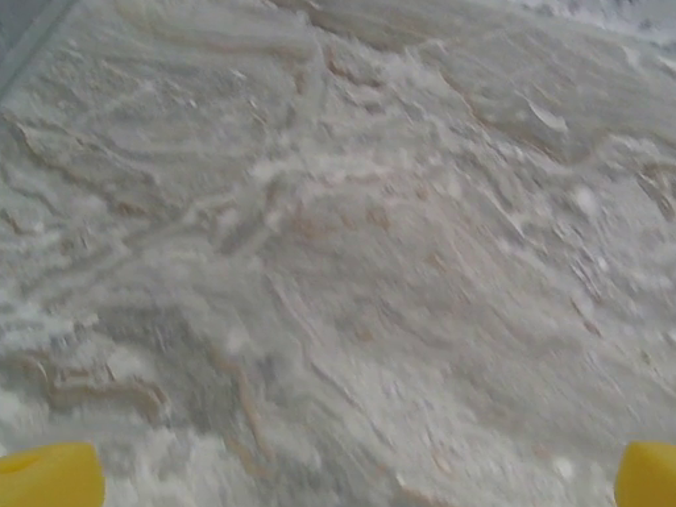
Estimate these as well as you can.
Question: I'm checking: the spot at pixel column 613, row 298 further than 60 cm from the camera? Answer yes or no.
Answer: No

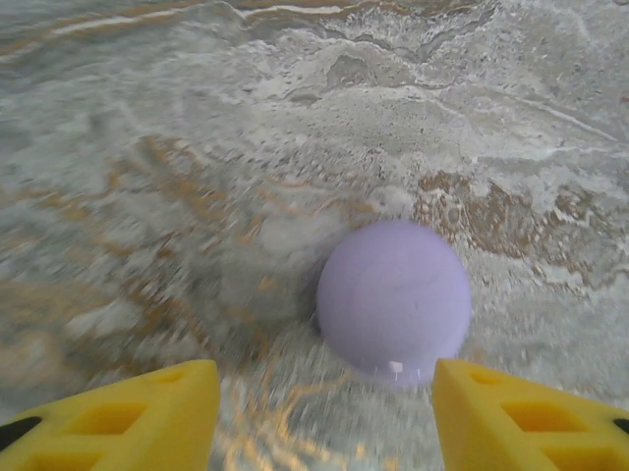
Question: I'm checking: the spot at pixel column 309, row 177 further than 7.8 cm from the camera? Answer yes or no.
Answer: Yes

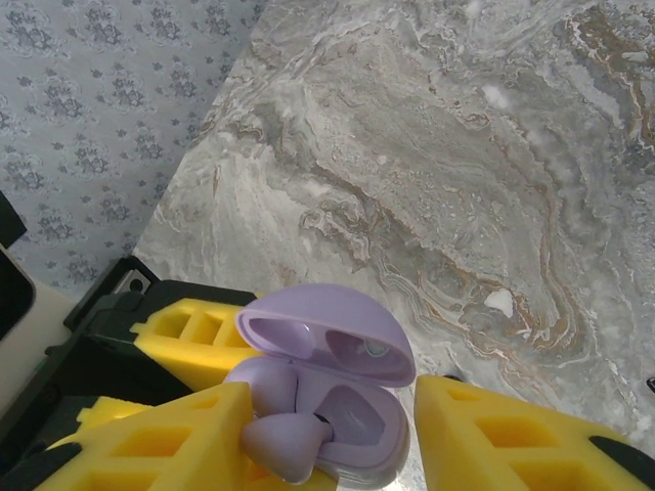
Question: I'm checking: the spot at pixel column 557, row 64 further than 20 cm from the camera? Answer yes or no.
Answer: Yes

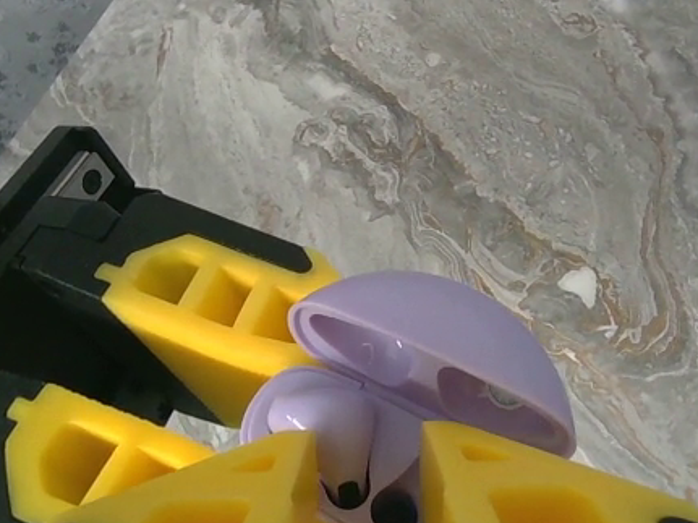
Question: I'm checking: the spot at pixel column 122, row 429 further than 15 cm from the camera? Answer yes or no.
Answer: No

